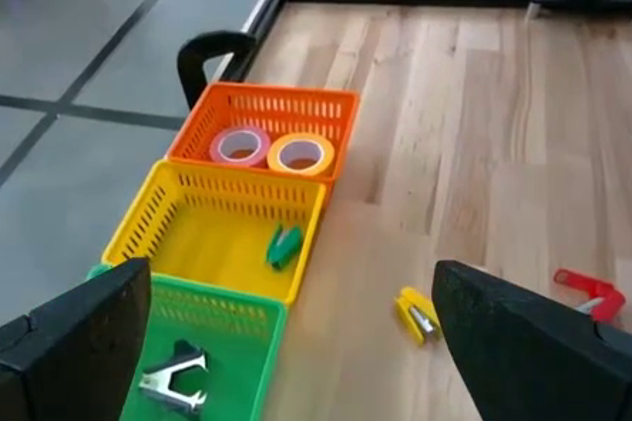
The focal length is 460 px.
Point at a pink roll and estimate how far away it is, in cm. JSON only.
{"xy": [241, 145], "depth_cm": 46.2}
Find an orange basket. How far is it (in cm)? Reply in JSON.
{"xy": [282, 110], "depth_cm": 46.1}
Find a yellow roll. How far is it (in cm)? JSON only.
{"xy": [301, 154], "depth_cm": 44.4}
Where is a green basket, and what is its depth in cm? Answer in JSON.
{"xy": [228, 320], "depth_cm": 34.0}
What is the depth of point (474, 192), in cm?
40.7
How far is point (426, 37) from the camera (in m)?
0.556
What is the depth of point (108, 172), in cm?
172.8
